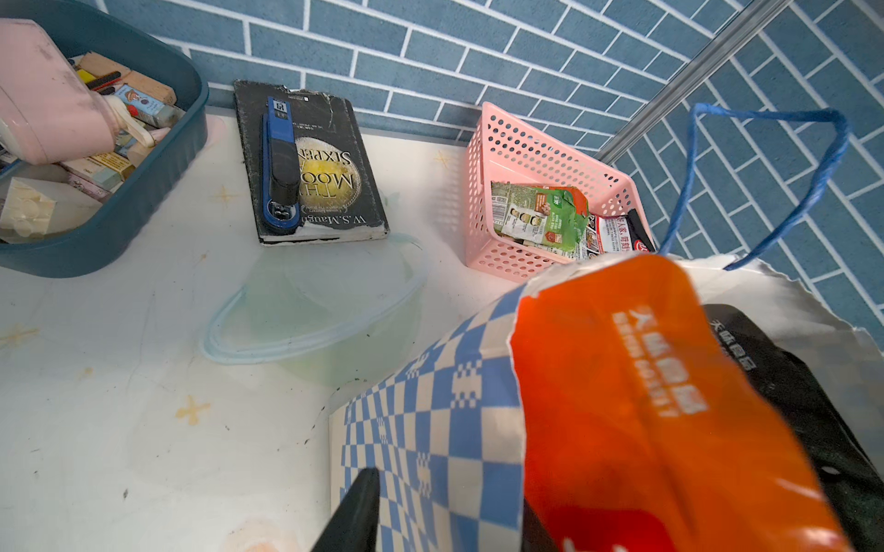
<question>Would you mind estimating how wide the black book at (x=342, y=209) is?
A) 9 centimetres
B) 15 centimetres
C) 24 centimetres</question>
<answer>B</answer>
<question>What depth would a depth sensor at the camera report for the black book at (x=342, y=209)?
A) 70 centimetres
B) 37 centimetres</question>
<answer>B</answer>
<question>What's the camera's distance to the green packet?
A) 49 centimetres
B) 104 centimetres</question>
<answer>A</answer>
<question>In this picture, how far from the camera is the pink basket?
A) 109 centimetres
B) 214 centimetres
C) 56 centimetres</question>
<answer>C</answer>
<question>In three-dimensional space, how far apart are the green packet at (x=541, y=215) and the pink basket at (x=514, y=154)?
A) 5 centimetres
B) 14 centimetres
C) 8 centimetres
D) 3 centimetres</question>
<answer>B</answer>
